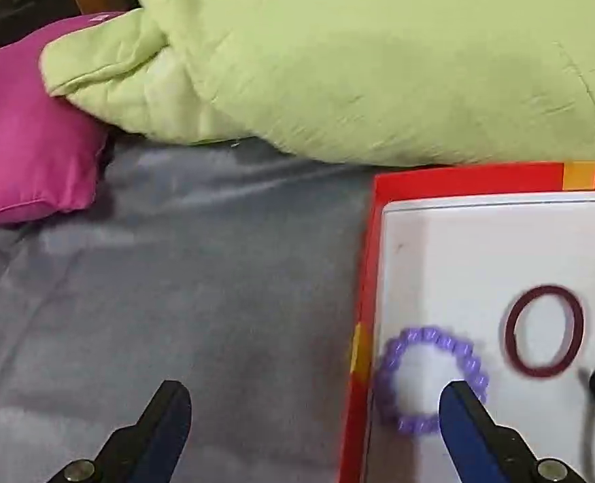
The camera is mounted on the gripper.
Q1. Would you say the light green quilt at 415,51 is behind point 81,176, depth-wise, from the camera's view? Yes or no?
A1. no

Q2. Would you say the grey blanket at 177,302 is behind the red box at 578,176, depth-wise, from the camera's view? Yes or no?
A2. yes

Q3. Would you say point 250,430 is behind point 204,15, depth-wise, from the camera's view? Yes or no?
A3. no

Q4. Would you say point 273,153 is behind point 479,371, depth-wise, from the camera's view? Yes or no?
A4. yes

